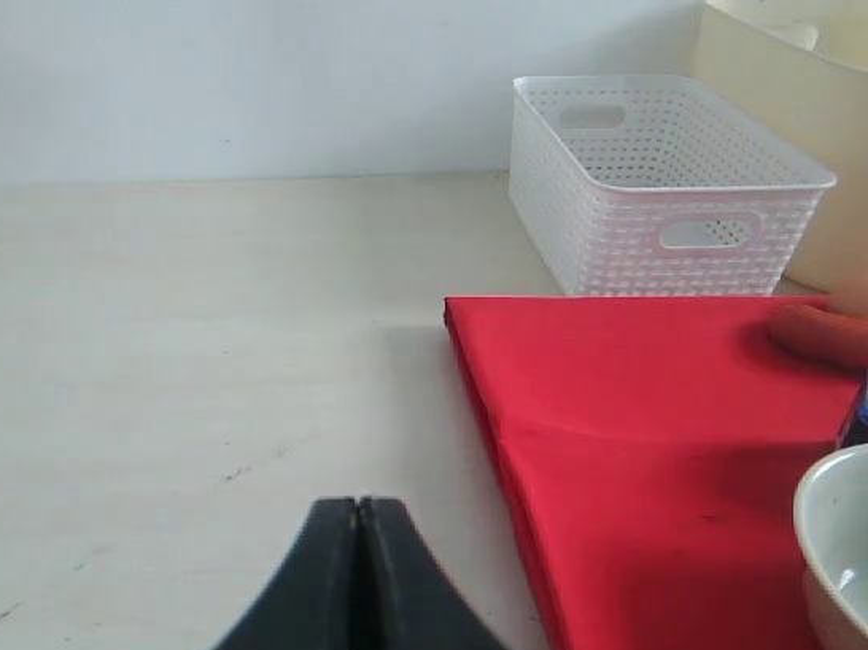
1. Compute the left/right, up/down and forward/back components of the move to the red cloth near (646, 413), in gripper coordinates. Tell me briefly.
Shift 145 mm right, 100 mm down and 261 mm forward.
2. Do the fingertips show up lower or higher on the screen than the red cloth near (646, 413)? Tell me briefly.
The fingertips are lower in the image.
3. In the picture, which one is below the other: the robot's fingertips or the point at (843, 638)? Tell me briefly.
In the picture, the point at (843, 638) is below the robot's fingertips.
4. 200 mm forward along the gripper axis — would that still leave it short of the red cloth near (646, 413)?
yes
